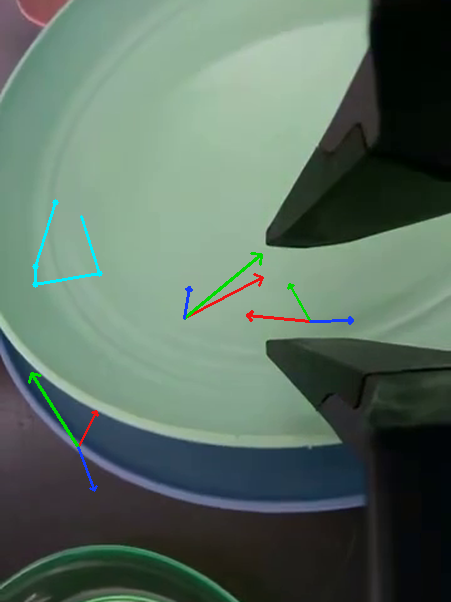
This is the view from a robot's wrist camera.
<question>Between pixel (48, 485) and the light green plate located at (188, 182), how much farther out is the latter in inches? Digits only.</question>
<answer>1.1</answer>
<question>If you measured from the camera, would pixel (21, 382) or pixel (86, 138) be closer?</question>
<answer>pixel (21, 382)</answer>
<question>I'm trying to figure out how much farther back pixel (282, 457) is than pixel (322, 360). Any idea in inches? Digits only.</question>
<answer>1.8</answer>
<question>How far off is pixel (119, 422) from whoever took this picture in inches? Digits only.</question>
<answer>5.5</answer>
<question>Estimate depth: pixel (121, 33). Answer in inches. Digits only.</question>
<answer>8.4</answer>
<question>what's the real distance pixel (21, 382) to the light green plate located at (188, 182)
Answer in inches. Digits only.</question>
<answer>4.4</answer>
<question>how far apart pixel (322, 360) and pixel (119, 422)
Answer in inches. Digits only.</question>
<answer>3.6</answer>
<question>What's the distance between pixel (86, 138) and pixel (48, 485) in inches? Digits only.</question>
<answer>6.4</answer>
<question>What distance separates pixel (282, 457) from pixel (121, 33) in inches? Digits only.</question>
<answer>8.5</answer>
